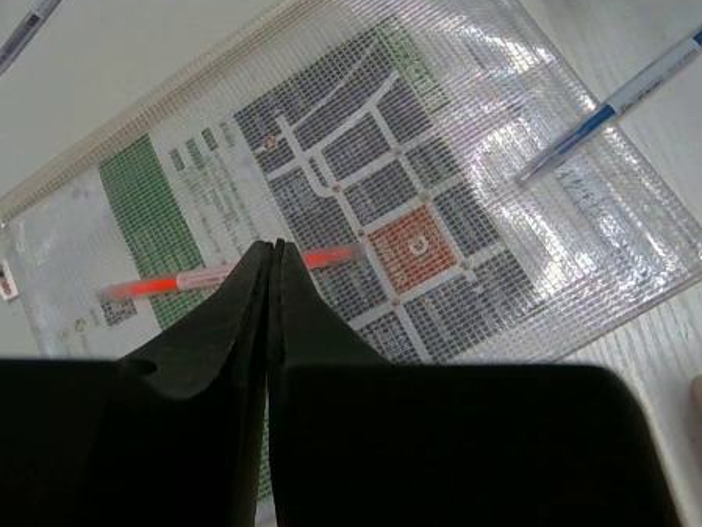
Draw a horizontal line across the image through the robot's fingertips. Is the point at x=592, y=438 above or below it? below
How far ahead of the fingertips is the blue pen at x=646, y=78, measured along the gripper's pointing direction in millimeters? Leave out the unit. 136
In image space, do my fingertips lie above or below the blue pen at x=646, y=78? below
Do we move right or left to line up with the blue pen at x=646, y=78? right
